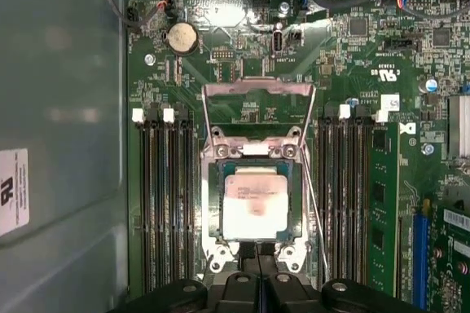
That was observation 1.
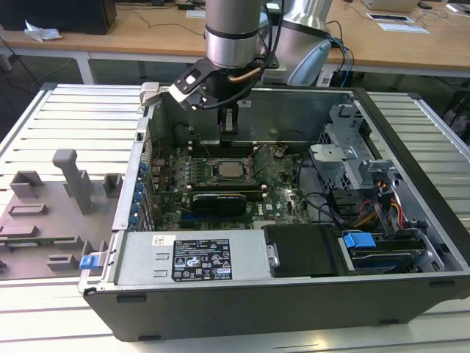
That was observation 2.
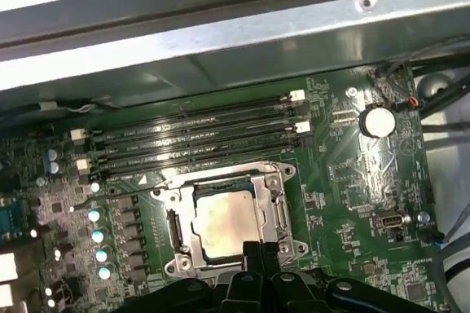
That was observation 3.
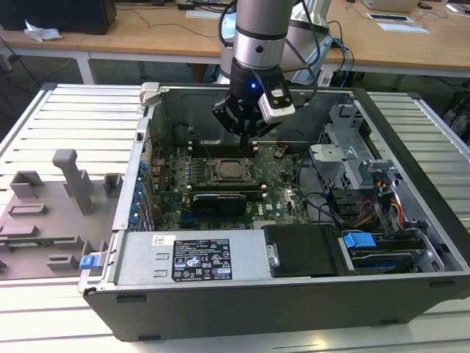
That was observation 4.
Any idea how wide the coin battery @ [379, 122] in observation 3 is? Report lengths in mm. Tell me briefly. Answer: About 24 mm across.
